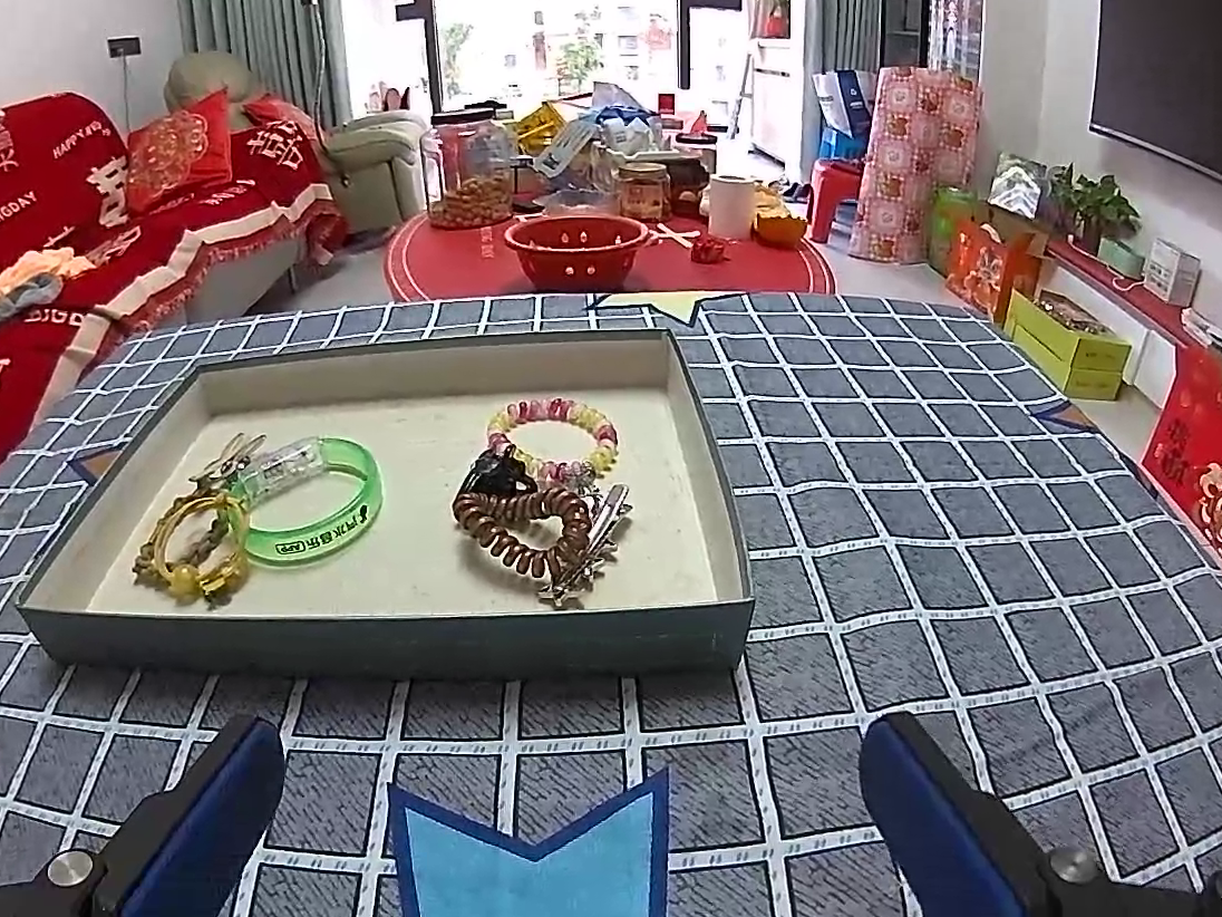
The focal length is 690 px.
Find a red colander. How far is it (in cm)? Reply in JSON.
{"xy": [602, 259], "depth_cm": 76.7}
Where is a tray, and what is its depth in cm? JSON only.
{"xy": [393, 621], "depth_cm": 20.9}
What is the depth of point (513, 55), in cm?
378.4
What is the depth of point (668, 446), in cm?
34.1
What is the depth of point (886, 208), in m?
2.147
